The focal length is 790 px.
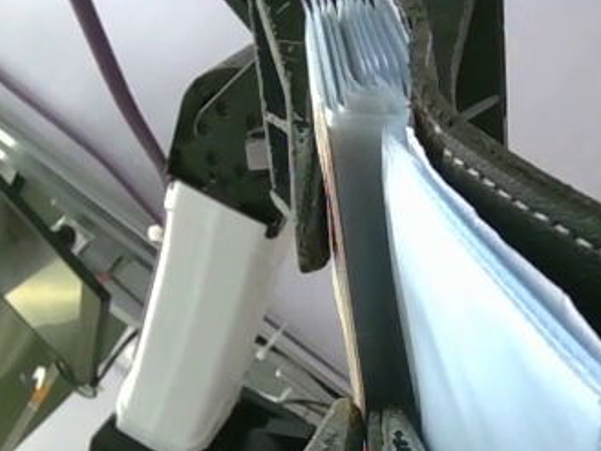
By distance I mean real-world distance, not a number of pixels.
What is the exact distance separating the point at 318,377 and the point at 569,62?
0.378m

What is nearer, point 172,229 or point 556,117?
point 172,229

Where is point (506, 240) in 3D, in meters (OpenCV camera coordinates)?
(0.023, 0.002, 0.088)

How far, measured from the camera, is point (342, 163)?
12.0 cm

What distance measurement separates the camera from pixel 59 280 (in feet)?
2.277

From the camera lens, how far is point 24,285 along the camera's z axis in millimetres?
801

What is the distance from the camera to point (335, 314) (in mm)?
762

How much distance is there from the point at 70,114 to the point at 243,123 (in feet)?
1.634

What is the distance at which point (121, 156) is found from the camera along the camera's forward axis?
0.786m

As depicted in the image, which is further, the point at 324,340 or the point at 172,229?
the point at 324,340

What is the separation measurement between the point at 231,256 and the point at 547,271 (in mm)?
301

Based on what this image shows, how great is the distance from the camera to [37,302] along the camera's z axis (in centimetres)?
80.3

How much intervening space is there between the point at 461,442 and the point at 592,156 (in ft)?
1.923

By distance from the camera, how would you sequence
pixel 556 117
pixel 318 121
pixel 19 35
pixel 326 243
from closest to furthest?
pixel 318 121
pixel 326 243
pixel 556 117
pixel 19 35

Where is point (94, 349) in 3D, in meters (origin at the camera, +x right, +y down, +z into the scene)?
(-0.192, 0.119, 0.764)

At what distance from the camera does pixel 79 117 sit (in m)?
0.786

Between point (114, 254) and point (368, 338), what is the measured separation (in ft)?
2.340

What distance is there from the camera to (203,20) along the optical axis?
2.300 ft

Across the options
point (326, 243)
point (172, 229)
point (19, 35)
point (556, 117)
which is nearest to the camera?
point (326, 243)

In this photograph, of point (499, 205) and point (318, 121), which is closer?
point (499, 205)

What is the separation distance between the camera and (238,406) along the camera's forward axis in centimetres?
48.9

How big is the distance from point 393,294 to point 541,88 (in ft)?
1.828

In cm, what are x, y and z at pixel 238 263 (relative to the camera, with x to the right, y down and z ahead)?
(-2.8, 1.9, 38.0)
